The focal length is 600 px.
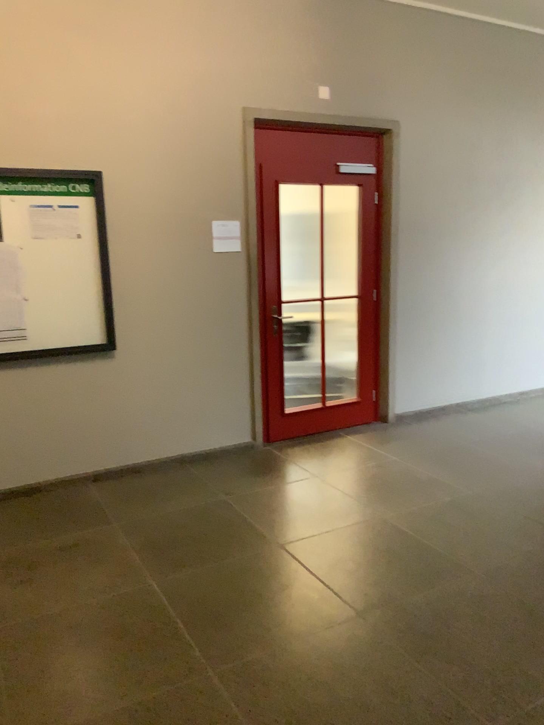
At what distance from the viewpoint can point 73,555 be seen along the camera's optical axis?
3.01 metres

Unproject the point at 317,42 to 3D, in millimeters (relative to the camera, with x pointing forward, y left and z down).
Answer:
(4383, -340, -2280)

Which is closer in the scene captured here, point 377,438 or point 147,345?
point 147,345

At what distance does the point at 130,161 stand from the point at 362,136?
74.8 inches

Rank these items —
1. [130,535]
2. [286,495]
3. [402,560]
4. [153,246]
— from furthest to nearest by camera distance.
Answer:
[153,246] → [286,495] → [130,535] → [402,560]

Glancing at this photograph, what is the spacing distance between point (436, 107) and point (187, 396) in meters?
3.09

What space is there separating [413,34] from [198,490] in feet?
12.6

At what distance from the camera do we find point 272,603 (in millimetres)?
2586

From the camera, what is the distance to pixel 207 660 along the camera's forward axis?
7.36 ft

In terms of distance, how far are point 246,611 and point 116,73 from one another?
3.19 m

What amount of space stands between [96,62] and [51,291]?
1.43 metres

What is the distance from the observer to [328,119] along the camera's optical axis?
449 centimetres

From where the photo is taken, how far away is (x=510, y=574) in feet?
9.07

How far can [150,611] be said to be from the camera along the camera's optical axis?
253 centimetres

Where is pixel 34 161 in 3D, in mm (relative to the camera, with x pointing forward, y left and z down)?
(3582, 1413, -1153)

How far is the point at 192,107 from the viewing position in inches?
157

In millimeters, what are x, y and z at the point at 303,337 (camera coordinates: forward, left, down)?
(4777, -258, -139)

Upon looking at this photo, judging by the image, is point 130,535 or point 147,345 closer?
point 130,535

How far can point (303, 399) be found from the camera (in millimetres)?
4910

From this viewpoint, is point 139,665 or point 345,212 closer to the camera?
point 139,665

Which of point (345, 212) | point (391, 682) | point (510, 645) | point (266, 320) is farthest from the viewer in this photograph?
point (345, 212)

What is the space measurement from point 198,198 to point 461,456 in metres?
2.61

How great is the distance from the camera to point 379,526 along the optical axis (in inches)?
128
